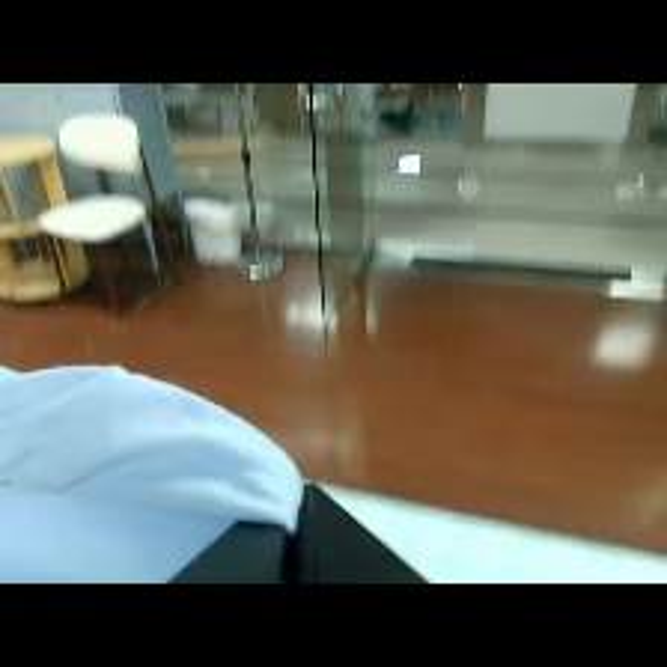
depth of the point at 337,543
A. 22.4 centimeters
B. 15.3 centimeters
B. 15.3 centimeters
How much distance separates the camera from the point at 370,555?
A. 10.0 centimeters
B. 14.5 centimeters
B. 14.5 centimeters
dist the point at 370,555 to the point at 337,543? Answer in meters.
0.010 meters
